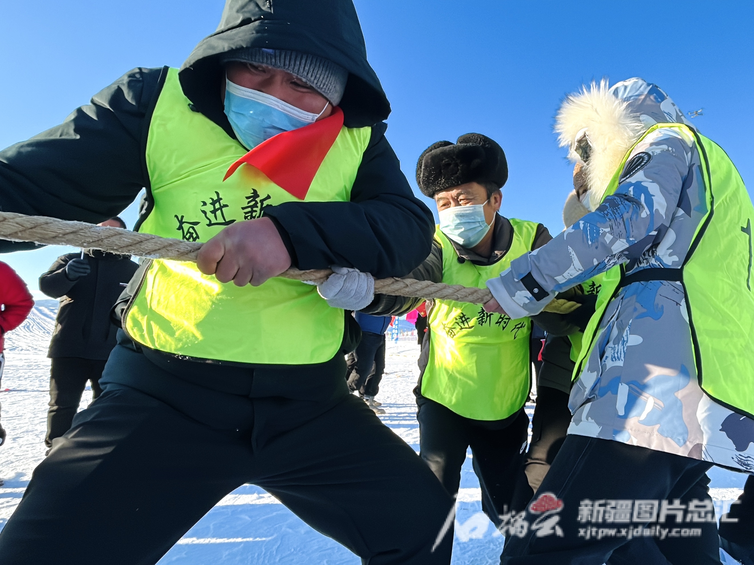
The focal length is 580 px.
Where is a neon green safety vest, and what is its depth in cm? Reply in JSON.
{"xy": [200, 218], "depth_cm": 104.9}
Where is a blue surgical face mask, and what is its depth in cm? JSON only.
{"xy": [262, 114], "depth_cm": 109.1}
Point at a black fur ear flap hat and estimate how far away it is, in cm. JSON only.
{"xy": [461, 164], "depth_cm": 189.0}
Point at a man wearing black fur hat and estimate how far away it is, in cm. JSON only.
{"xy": [467, 332], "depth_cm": 175.7}
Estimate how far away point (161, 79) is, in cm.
108.2
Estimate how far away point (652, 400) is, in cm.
112.6
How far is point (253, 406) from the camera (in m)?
1.043
